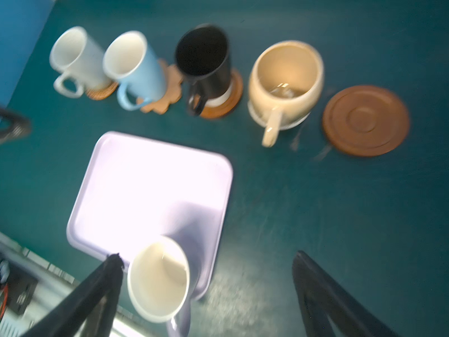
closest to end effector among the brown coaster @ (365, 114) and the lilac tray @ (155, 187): the lilac tray
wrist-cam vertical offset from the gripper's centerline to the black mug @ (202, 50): up: 9 cm
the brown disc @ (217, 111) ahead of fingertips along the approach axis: 30 cm
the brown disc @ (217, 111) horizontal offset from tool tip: right: 3 cm
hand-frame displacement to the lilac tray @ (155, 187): left: 9 cm / down: 13 cm / forward: 24 cm
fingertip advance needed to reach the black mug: 30 cm
